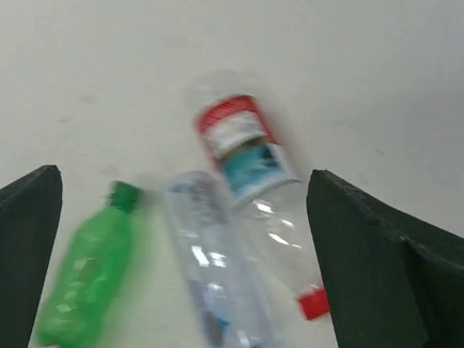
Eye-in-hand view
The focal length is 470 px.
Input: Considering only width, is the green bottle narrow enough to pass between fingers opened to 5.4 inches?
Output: Yep
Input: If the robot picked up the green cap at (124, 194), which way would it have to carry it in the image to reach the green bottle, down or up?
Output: Down
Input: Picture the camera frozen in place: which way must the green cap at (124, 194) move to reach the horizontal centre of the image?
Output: Right
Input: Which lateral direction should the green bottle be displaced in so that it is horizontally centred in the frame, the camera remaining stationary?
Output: Right
